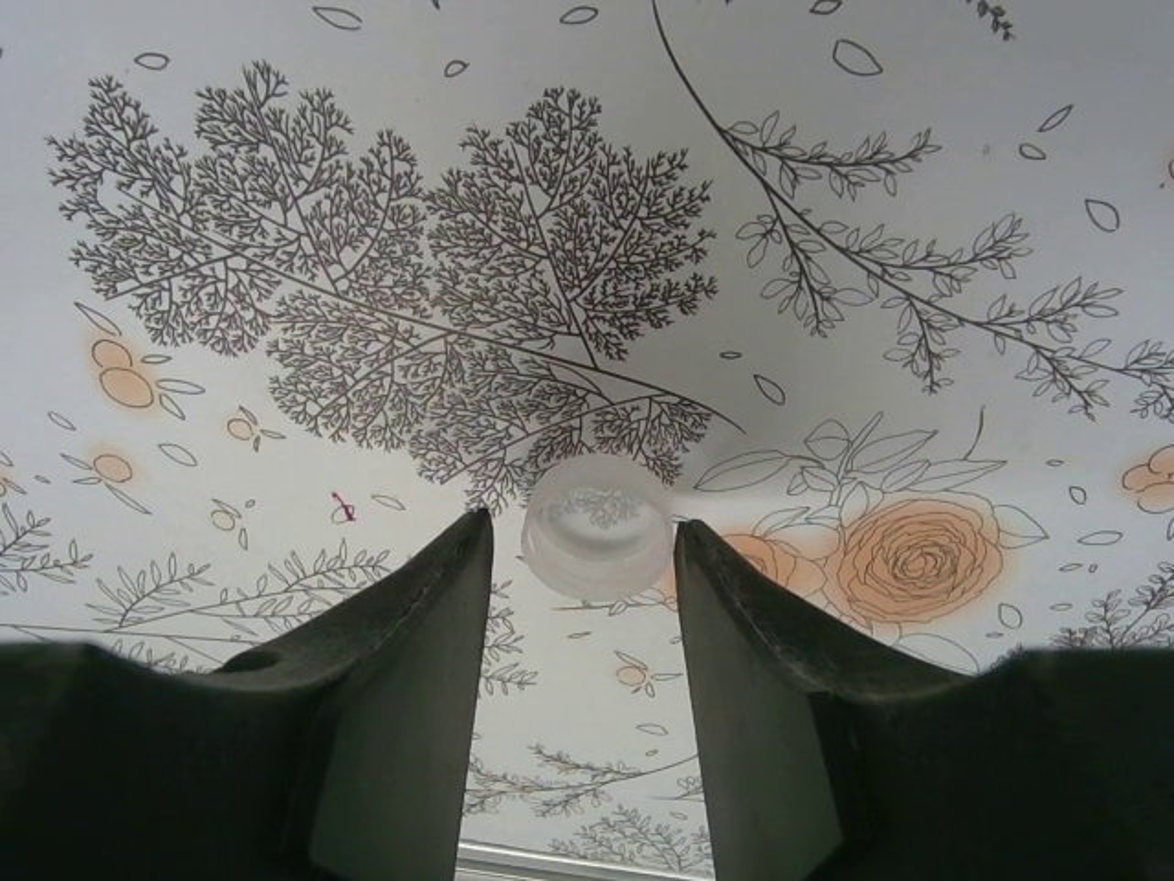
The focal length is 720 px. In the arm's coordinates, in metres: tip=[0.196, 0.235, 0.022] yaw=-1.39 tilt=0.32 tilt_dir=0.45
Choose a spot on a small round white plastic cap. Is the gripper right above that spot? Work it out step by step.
Small round white plastic cap: at (597, 531)
Where the gripper would land: (586, 504)
Gap right in the image ~ 0.003 m
Gap up in the image ~ -0.007 m
Image right, in the arm's axes = (cos(yaw), sin(yaw)) = (cos(-1.39), sin(-1.39)) = (0.180, -0.984)
Image up, in the arm's axes = (-sin(yaw), cos(yaw)) = (0.984, 0.180)
Move = gap right * image right + gap up * image up = 0.003 * (0.180, -0.984) + (-0.007) * (0.984, 0.180) = (-0.006, -0.004) m
New position = tip + move = (0.196, 0.235) + (-0.006, -0.004) = (0.190, 0.231) m
Distance to move = sqrt((-0.006)**2 + (-0.004)**2) = 0.007 m
Lined up (within 0.02 m)? 0.007 < 0.02, so yes
